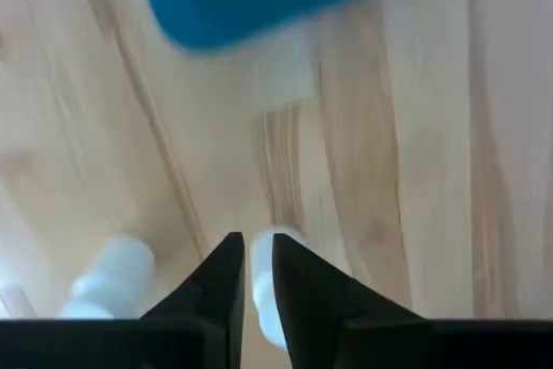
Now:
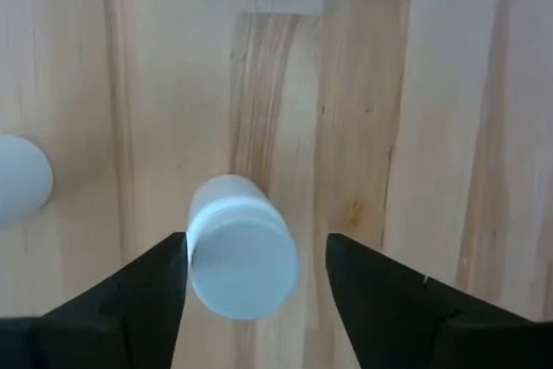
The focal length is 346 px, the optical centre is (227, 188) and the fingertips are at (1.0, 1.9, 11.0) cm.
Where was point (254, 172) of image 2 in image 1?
[290, 219]
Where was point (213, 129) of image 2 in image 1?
[253, 199]
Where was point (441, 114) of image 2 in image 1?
[435, 144]
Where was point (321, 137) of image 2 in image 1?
[336, 186]
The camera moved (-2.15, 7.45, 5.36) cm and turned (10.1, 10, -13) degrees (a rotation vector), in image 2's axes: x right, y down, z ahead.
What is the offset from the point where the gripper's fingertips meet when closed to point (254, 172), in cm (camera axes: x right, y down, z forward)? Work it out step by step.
Match in image 1: (290, 219)
Lens distortion: small
Corrected for the turn = (290, 219) rotated by (-10.1, -10, 13) degrees = (215, 288)
Shift in y = 288 − 172 = 116 px
Pixels from centre = 288 − 188 = 100 px
Depth = (focal length × move down − pixels from centre × move ahead) / shift = (346 × 7.45 − 100 × 5.36) / 116 = (2577.7 − 536) / 116 = 2041.7 / 116 = 17.6 cm
Right of the camera = (x − centre x) × depth / focal length = (254 − 227) × 17.6 / 346 = 1.4 cm
Down from the camera = (y − centre y) × depth / focal length = (172 − 188) × 17.6 / 346 = -0.8 cm
From the fingertips = (right, down, depth) − fingertips = (1.4, -0.8, 17.6) − (1.0, 1.9, 11.0) = (0.4, -2.7, 6.6) cm
Is that point where the fingertips would close? no
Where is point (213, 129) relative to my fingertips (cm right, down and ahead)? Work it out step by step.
Match in image 1: (253, 199)
Lens distortion: small
Corrected for the turn = (253, 199) rotated by (-10.1, -10, 13) degrees = (182, 260)
Shift in y = 260 − 129 = 131 px
Pixels from centre = 260 − 188 = 72 px
Depth = (focal length × move down − pixels from centre × move ahead) / shift = (346 × 7.45 − 72 × 5.36) / 131 = (2577.7 − 385.92) / 131 = 2191.78 / 131 = 16.7 cm
Right of the camera = (x − centre x) × depth / focal length = (213 − 227) × 16.7 / 346 = -0.7 cm
Down from the camera = (y − centre y) × depth / focal length = (129 − 188) × 16.7 / 346 = -2.8 cm
From the fingertips = (right, down, depth) − fingertips = (-0.7, -2.8, 16.7) − (1.0, 1.9, 11.0) = (-1.7, -4.7, 5.7) cm
Is that point where the fingertips would close? no
